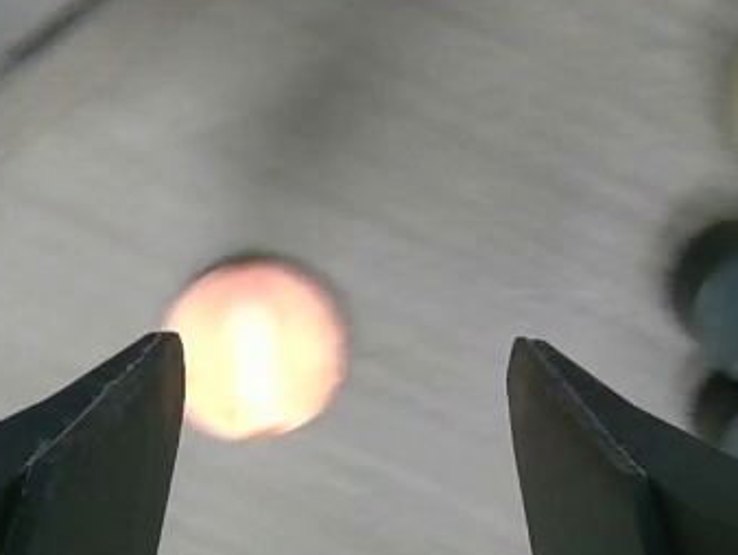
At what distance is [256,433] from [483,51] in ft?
0.47

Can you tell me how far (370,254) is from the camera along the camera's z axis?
28.0cm

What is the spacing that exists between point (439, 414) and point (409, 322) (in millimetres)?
34

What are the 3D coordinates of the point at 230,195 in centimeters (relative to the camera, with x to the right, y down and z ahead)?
(-4.5, -2.7, 27.5)

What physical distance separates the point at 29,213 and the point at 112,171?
0.03 meters

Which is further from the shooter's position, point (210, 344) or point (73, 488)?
point (210, 344)

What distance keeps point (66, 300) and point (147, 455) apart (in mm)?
171

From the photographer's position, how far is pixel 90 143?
27.1 centimetres

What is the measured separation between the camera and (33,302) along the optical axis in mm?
283

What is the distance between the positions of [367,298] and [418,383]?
0.03m

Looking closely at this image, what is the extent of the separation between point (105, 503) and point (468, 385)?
19.6cm

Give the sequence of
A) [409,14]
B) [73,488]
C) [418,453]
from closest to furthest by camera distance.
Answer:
[73,488], [409,14], [418,453]

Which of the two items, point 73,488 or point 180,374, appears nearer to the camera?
point 73,488

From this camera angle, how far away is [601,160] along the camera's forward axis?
274 mm

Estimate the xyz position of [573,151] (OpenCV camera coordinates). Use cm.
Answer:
(6.5, -4.0, 27.3)

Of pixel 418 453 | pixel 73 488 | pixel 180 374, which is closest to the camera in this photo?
pixel 73 488

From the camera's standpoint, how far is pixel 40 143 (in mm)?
271

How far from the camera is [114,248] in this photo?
27.9 cm

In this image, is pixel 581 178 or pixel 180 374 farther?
pixel 581 178

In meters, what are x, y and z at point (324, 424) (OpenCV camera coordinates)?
(-0.015, 0.050, 0.294)

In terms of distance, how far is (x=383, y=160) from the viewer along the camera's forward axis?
273 mm

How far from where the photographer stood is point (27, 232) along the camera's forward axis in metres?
0.28

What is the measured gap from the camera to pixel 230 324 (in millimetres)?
279
